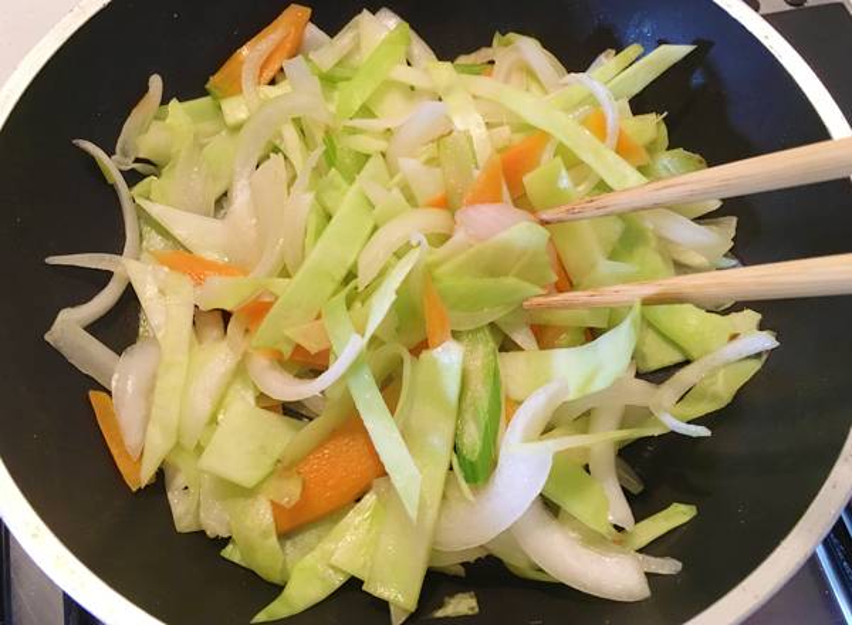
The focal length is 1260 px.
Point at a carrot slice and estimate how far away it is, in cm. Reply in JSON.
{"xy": [332, 476], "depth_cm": 37.7}
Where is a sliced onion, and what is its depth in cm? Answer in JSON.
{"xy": [104, 299], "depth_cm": 40.6}
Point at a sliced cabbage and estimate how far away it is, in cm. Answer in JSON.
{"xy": [432, 469], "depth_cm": 36.8}
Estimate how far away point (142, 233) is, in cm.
42.4
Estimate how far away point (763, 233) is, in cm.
42.4
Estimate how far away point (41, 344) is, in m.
0.385
